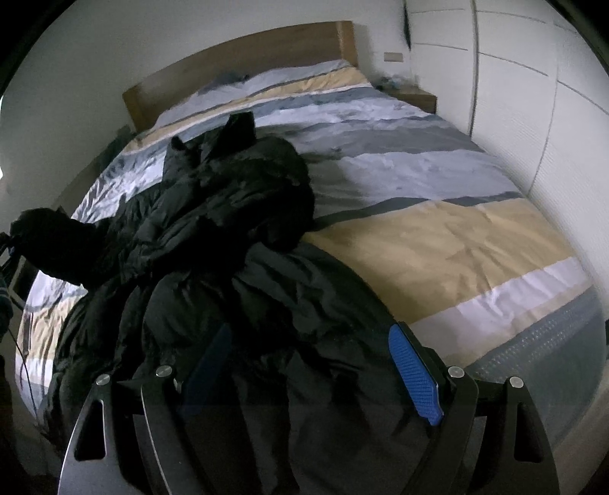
Measured in 3D, the distance from the spot at pixel (x=261, y=174) to the spot at pixel (x=241, y=80) is 151.3 cm.
Between the spot at pixel (x=231, y=171) and the spot at pixel (x=492, y=356), the nearer to the camera turns out to be the spot at pixel (x=492, y=356).
Between the spot at pixel (x=353, y=420) and the spot at pixel (x=321, y=87), the one more in the foreground is the spot at pixel (x=353, y=420).
Looking through the camera, the spot at pixel (x=362, y=256) is about 30.1 cm away.
The spot at pixel (x=261, y=174) has a depth from the camera of 31.5 cm.
